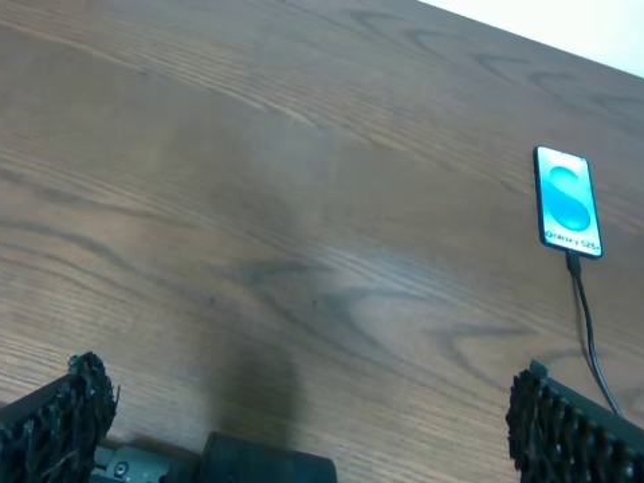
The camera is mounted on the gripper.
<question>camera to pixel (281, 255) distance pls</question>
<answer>About 17 in</answer>
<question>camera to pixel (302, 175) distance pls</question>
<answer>About 19 in</answer>
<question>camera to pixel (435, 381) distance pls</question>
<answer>About 16 in</answer>
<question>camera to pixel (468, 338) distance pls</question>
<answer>About 17 in</answer>
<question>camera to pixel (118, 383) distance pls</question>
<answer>About 14 in</answer>
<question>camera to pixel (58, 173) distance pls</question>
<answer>About 17 in</answer>
